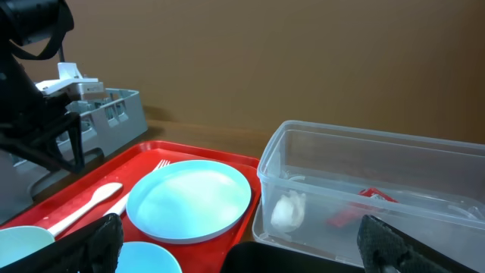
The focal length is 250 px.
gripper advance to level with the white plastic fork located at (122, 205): 21.9 centimeters.
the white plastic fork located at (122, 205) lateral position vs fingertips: 17.9 centimeters to the left.
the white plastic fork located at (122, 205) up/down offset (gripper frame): 17.7 centimeters down.
